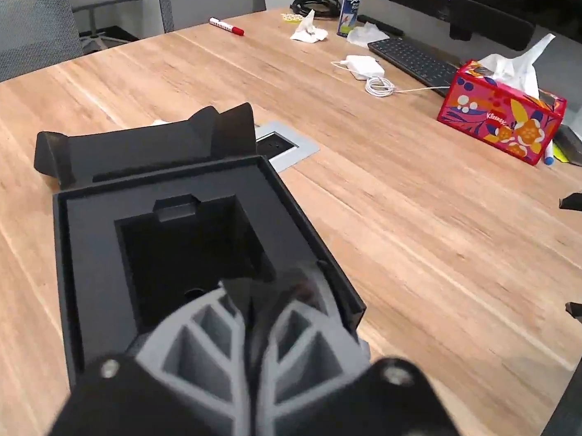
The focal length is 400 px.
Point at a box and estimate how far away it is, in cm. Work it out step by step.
Location: (481, 107)
Edges: (450, 88), (553, 134)
Size in the image = √((553 − 450)² + (134 − 88)²) = 113 px
Real size ≈ 22.4 cm
Distance = focal length × real size ÷ size in the image = 400 × 22.4 ÷ 113 = 79.3 cm
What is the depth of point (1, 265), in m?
0.483
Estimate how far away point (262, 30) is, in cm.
118.9
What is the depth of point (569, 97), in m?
0.999
